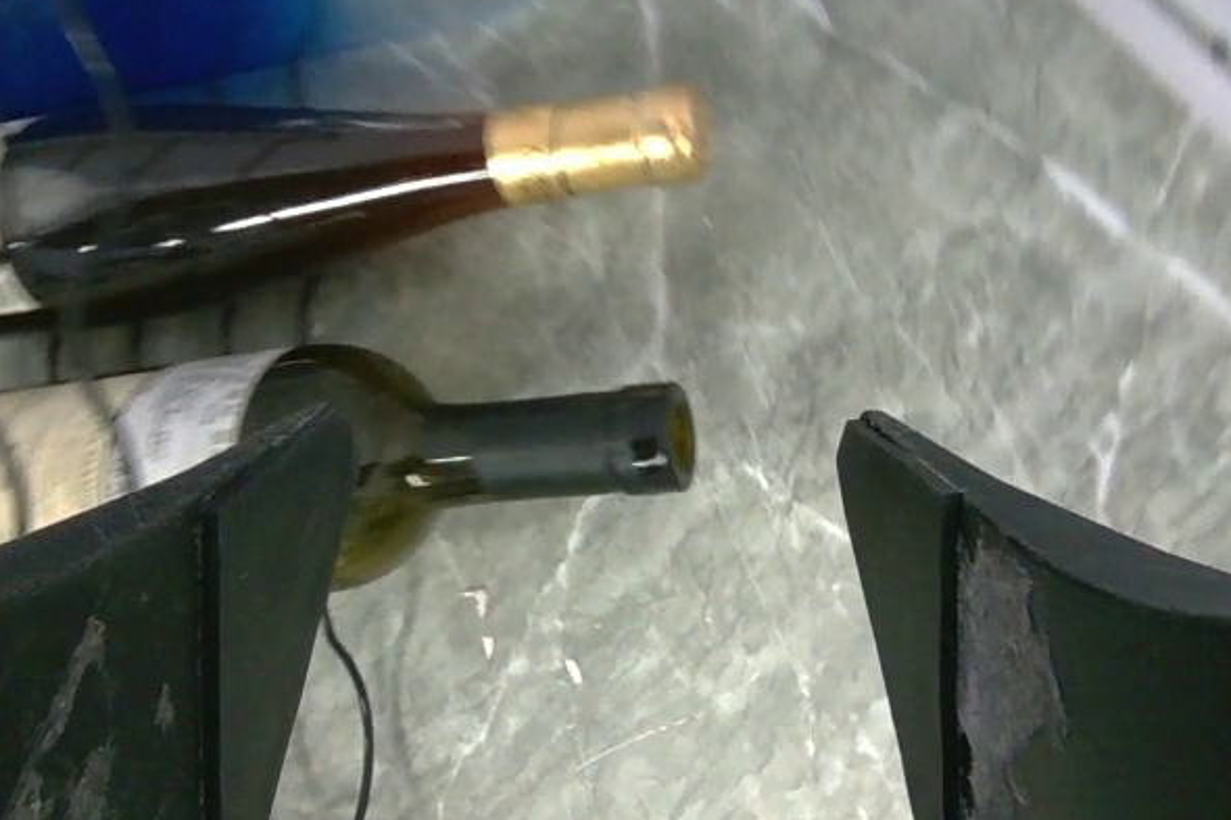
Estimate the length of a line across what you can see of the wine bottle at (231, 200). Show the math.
Physical size ≈ 5.7 cm
Edge pixels: (222, 106), (240, 287)
Apparent size = √((240 - 222)² + (287 - 106)²) = 182 px
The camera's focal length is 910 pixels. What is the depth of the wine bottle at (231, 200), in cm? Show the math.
Distance from the camera = focal length × physical size / apparent size = 910 × 5.7 / 182 = 28.5 cm
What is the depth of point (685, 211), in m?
0.303
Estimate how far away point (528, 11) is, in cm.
32.3
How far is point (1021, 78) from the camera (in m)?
0.277
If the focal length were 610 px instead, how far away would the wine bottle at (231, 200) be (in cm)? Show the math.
Distance from the camera = focal length × physical size / apparent size = 610 × 5.7 / 182 = 19.1 cm
